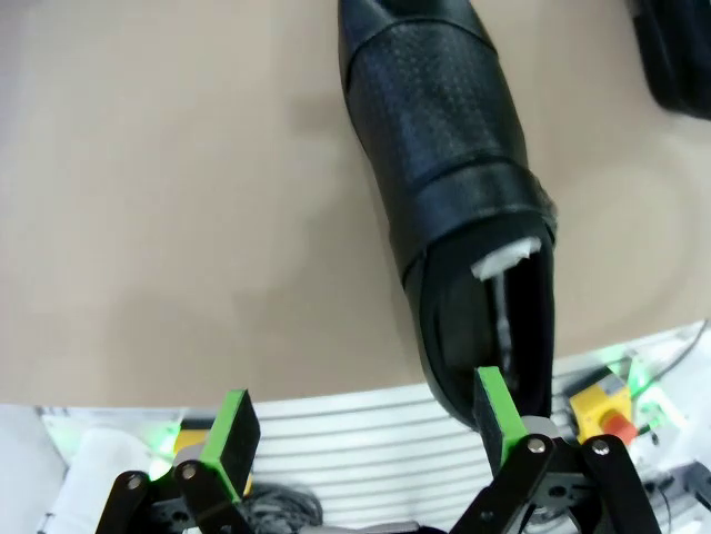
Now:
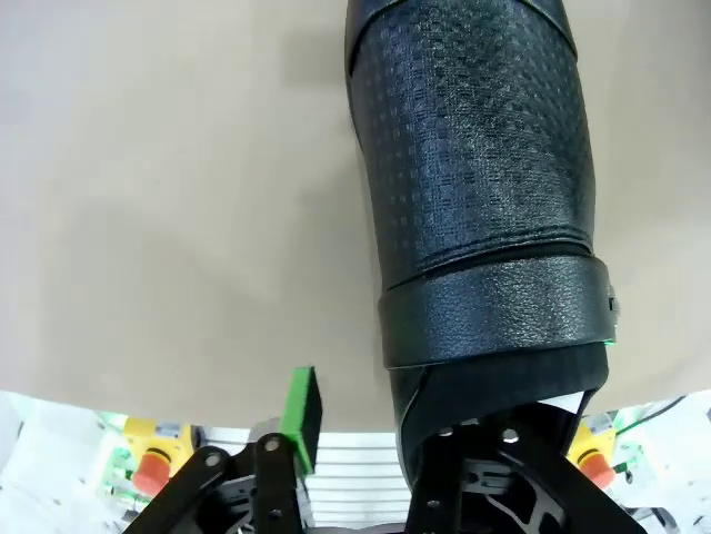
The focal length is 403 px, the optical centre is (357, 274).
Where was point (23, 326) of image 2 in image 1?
[87, 332]
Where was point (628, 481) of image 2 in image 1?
[654, 443]
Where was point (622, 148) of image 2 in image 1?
[554, 115]
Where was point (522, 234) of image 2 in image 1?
[468, 154]
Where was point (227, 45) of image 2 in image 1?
[257, 82]
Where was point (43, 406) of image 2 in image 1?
[89, 441]
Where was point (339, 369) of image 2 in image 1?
[366, 326]
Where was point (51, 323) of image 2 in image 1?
[115, 324]
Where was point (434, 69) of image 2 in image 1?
[399, 74]
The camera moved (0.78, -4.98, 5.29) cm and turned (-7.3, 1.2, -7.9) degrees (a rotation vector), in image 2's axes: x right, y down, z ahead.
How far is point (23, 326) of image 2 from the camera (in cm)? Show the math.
Match in image 1: (87, 332)
Lens distortion: too large to triangulate
Estimated depth: about 19.3 cm
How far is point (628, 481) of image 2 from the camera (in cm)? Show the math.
Match in image 1: (654, 443)
Lens distortion: too large to triangulate
Estimated depth: about 44.0 cm
